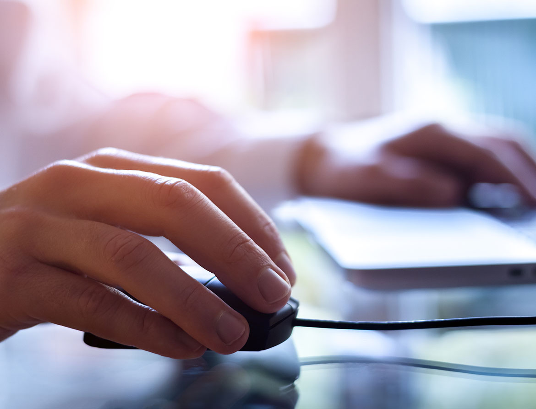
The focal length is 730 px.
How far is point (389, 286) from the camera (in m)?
0.454
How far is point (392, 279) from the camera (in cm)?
45.3
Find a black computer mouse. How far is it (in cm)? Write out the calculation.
Location: (257, 320)
Endpoints: (84, 334), (296, 315)
Span in the image = √((296 - 84)² + (334 - 315)²) = 213 px
Actual span ≈ 10.3 cm
Distance from the camera = focal length · actual span / span in the image = 730 · 10.3 / 213 = 35.3 cm
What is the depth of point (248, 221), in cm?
41.5
